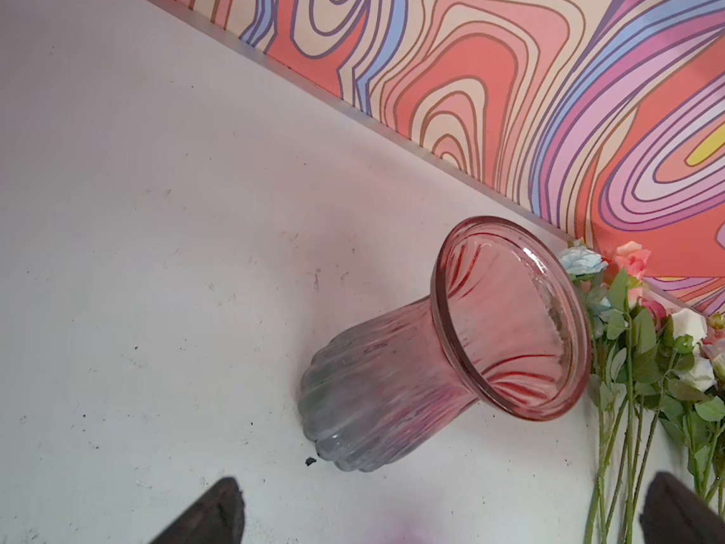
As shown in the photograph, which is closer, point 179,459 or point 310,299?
point 179,459

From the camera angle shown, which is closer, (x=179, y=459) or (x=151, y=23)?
(x=179, y=459)

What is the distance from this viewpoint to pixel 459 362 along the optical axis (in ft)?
0.570

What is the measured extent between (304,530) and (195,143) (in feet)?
1.045

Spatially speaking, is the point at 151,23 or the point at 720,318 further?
the point at 720,318

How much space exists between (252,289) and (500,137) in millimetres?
359

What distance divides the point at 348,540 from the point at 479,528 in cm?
12.3

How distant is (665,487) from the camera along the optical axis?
0.259 feet

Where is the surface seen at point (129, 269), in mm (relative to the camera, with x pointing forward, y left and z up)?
(355, 169, 3)

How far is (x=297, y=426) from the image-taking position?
1.163 ft

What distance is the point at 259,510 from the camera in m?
0.322

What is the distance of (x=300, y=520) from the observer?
0.328 metres

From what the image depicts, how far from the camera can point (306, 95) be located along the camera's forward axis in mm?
499

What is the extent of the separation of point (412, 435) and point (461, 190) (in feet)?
1.166

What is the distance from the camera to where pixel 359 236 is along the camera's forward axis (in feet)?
1.480

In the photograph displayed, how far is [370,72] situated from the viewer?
0.508 metres

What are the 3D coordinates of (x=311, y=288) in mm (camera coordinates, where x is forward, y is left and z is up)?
(405, 43, -14)

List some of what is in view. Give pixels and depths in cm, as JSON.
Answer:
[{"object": "pink vase", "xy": [421, 374], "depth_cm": 22.9}]
